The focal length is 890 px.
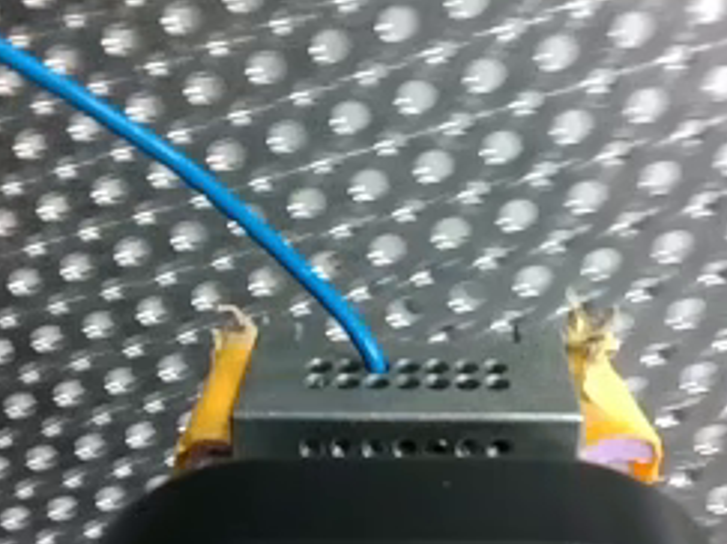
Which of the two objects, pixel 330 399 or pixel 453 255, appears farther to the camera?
pixel 453 255

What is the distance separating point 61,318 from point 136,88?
0.082 metres

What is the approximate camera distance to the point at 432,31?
250 millimetres

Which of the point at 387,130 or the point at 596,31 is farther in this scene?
the point at 387,130

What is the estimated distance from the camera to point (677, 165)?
242 mm

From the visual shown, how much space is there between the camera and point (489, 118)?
0.826 ft

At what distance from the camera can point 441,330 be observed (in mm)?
272

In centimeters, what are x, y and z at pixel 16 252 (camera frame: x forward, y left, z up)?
(30.1, 11.3, 0.6)

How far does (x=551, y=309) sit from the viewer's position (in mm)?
262

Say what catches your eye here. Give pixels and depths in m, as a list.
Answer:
- grey connector [408, 393]: 0.112 m

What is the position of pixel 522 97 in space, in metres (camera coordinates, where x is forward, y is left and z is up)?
(0.249, -0.044, 0.048)

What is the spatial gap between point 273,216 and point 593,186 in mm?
96

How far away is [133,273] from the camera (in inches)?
11.52

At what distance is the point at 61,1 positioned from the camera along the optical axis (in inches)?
10.83

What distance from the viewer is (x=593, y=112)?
0.244 meters

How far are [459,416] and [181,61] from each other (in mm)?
192

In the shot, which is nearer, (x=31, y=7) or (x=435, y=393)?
(x=435, y=393)

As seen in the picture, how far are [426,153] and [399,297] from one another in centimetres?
4.4
